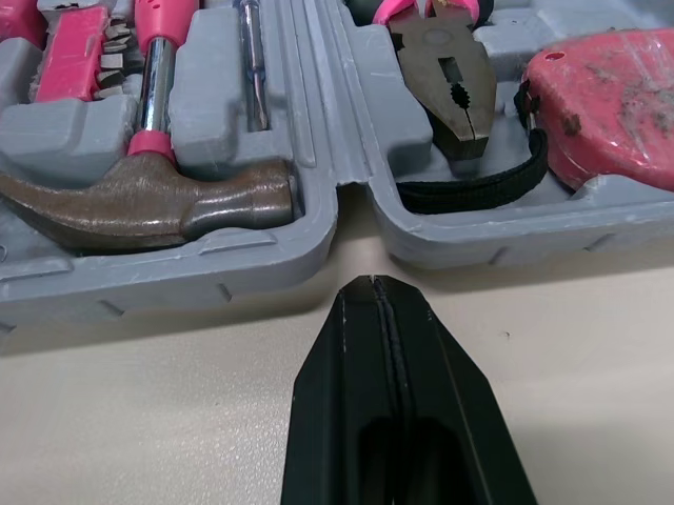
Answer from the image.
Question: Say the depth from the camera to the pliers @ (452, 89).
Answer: 0.115 meters

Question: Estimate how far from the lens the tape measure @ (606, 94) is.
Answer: 0.108 meters

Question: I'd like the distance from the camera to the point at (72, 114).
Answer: 0.112 meters

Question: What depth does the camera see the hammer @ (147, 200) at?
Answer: 0.097 meters

